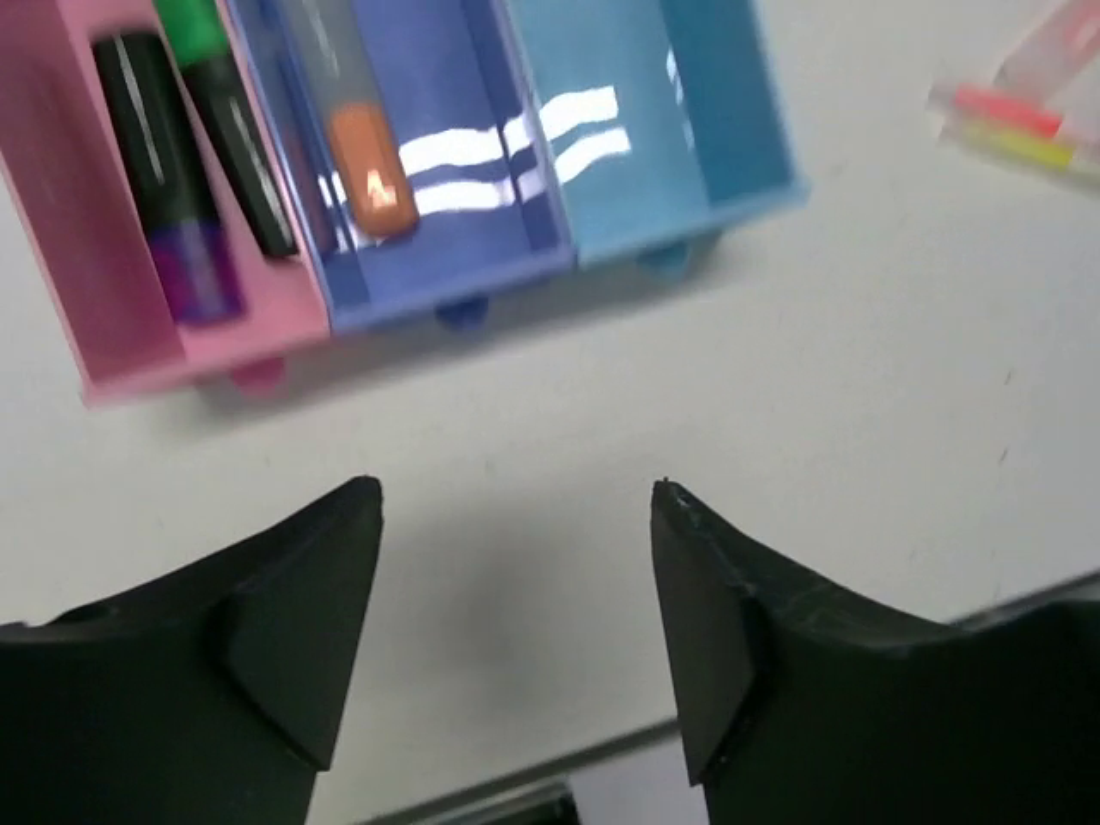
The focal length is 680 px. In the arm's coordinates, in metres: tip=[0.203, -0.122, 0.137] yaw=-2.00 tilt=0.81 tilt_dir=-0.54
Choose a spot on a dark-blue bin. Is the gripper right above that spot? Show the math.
Dark-blue bin: at (501, 155)
Going straight down, the gripper lands at: (488, 435)
Offset right in the picture ≈ 0.005 m
Offset up in the picture ≈ 0.109 m
Picture right, in the arm's axes = (cos(yaw), sin(yaw)) = (cos(-2.00), sin(-2.00)) = (-0.416, -0.909)
Picture up, in the arm's axes = (-sin(yaw), cos(yaw)) = (0.909, -0.416)
Move = offset right × picture right + offset up × picture up = 0.005 × (-0.416, -0.909) + 0.109 × (0.909, -0.416) = (0.097, -0.050) m
Target = tip + move = (0.203, -0.122) + (0.097, -0.050) = (0.300, -0.172) m
Distance to move = √(0.097² + (-0.050)²) = 0.109 m
Lined up (within 0.02 m)? 0.109 ≥ 0.02, so no
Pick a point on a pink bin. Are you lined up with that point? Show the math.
Pink bin: at (69, 226)
Going straight down, the gripper lands at: (488, 435)
Offset right in the picture ≈ -0.132 m
Offset up in the picture ≈ 0.072 m
Picture right, in the arm's axes = (cos(yaw), sin(yaw)) = (cos(-2.00), sin(-2.00)) = (-0.416, -0.909)
Picture up, in the arm's axes = (-sin(yaw), cos(yaw)) = (0.909, -0.416)
Move = offset right × picture right + offset up × picture up = -0.132 × (-0.416, -0.909) + 0.072 × (0.909, -0.416) = (0.120, 0.090) m
Target = tip + move = (0.203, -0.122) + (0.120, 0.090) = (0.323, -0.032) m
Distance to move = √(0.120² + 0.090²) = 0.150 m
Lined up (within 0.02 m)? 0.150 ≥ 0.02, so no
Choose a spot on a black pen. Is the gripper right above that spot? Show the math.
Black pen: at (164, 172)
Going straight down, the gripper lands at: (488, 435)
Offset right in the picture ≈ -0.115 m
Offset up in the picture ≈ 0.096 m
Picture right, in the arm's axes = (cos(yaw), sin(yaw)) = (cos(-2.00), sin(-2.00)) = (-0.416, -0.909)
Picture up, in the arm's axes = (-sin(yaw), cos(yaw)) = (0.909, -0.416)
Move = offset right × picture right + offset up × picture up = -0.115 × (-0.416, -0.909) + 0.096 × (0.909, -0.416) = (0.135, 0.065) m
Target = tip + move = (0.203, -0.122) + (0.135, 0.065) = (0.338, -0.057) m
Distance to move = √(0.135² + 0.065²) = 0.150 m
Lined up (within 0.02 m)? 0.150 ≥ 0.02, so no
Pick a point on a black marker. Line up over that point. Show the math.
Black marker: at (243, 145)
Going straight down, the gripper lands at: (488, 435)
Offset right in the picture ≈ -0.088 m
Offset up in the picture ≈ 0.106 m
Picture right, in the arm's axes = (cos(yaw), sin(yaw)) = (cos(-2.00), sin(-2.00)) = (-0.416, -0.909)
Picture up, in the arm's axes = (-sin(yaw), cos(yaw)) = (0.909, -0.416)
Move = offset right × picture right + offset up × picture up = -0.088 × (-0.416, -0.909) + 0.106 × (0.909, -0.416) = (0.133, 0.036) m
Target = tip + move = (0.203, -0.122) + (0.133, 0.036) = (0.336, -0.086) m
Distance to move = √(0.133² + 0.036²) = 0.138 m
Lined up to begin with (within 0.02 m)? 0.138 ≥ 0.02, so no
